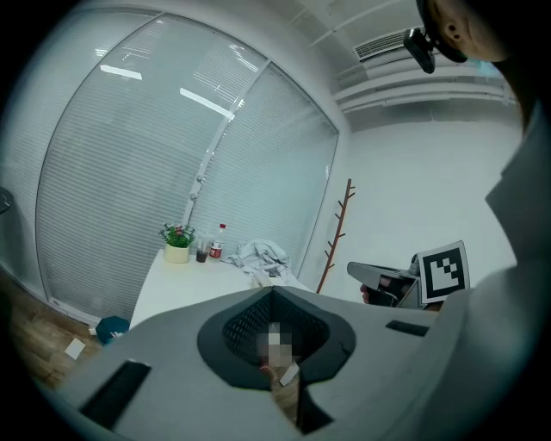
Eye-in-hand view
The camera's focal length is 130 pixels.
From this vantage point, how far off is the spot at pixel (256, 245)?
The camera is 31.9 inches from the spot at pixel (256, 245).
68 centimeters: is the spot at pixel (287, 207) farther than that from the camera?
yes
